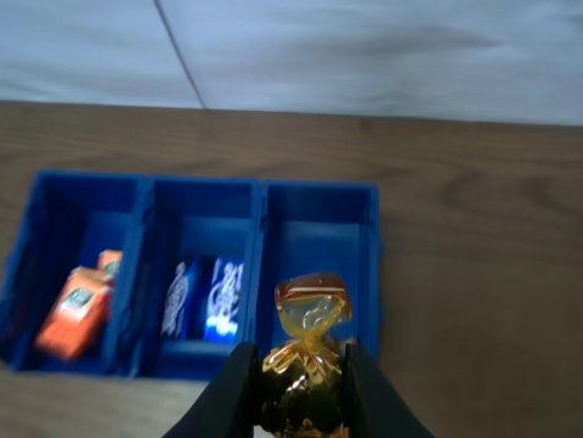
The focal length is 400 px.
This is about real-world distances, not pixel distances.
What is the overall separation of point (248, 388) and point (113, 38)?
1.246 feet

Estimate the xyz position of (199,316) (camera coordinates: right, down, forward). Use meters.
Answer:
(-0.081, 0.087, 0.357)

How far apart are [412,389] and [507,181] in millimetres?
235

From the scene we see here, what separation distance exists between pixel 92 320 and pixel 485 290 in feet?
1.167

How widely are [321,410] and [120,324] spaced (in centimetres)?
26.1

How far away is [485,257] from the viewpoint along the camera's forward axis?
0.384 metres

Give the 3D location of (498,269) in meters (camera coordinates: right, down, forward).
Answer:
(0.203, 0.049, 0.379)

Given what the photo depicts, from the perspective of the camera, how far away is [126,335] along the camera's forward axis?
30.9 centimetres

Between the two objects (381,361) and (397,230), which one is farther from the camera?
(397,230)

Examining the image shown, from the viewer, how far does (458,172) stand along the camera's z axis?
41.8cm

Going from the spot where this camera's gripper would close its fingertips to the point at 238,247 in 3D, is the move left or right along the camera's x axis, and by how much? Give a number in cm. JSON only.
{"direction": "left", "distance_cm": 5.7}

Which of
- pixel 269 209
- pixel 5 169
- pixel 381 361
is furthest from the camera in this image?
pixel 5 169

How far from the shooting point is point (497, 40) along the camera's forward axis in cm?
31.9

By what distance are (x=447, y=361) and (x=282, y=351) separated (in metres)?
0.318

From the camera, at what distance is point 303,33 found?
332mm

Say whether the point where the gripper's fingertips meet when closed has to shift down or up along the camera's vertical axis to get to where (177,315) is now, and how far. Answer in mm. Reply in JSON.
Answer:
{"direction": "down", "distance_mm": 55}

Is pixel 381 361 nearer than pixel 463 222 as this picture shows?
Yes

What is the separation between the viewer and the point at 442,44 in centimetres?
32.8

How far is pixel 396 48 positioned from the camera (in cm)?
33.6

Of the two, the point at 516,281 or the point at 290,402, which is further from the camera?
the point at 516,281

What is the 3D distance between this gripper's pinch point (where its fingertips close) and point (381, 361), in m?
0.287

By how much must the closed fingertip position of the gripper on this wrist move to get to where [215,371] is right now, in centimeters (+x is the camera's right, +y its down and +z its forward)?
(-7.0, 10.0, 24.6)

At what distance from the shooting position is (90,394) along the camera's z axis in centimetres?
36.5

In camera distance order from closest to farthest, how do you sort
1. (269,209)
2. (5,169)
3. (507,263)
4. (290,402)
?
(290,402) < (269,209) < (507,263) < (5,169)

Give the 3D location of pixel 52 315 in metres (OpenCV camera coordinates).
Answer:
(-0.202, 0.082, 0.345)

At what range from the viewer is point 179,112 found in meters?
0.466

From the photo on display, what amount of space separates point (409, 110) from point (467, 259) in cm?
16.9
